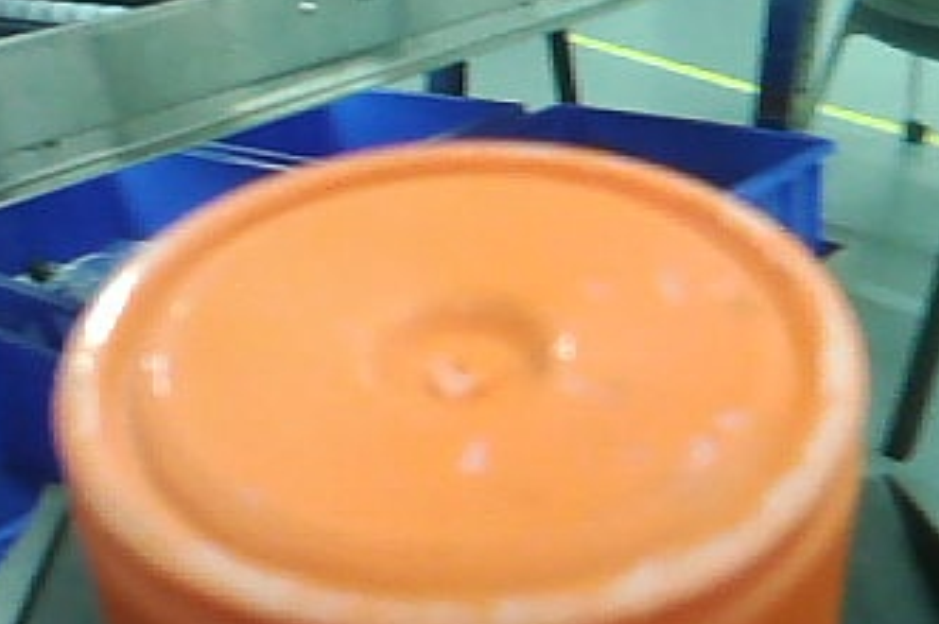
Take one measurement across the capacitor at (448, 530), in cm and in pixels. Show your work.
Real size: about 4.2 cm
Edge pixels: (80, 530), (852, 530)
Size in the image = 852 - 80 = 772 px
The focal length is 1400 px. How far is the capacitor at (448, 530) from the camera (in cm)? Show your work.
Depth = focal length * real size / size in the image = 1400 * 4.2 / 772 = 7.6 cm
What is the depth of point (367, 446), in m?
0.075
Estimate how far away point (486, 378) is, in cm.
7.9
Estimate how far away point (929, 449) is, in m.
2.499
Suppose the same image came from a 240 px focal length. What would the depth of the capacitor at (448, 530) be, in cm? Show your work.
Depth = focal length * real size / size in the image = 240 * 4.2 / 772 = 1.3 cm
